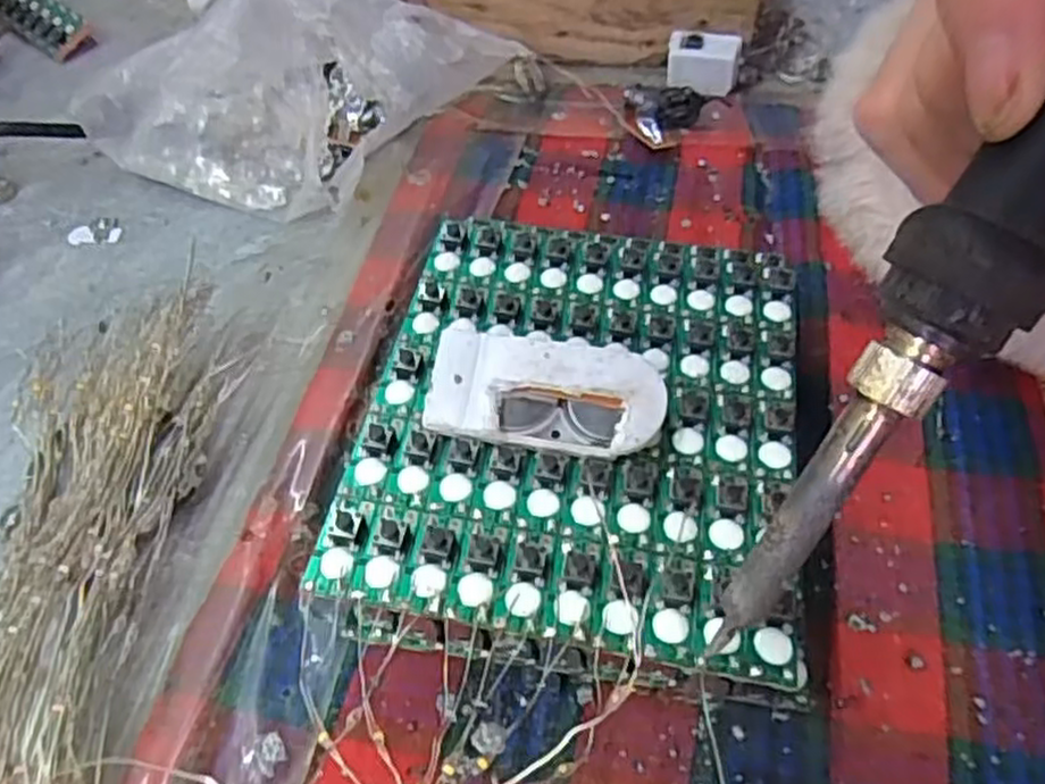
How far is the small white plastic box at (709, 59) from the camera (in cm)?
31.4
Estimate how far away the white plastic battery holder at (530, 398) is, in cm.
18.1
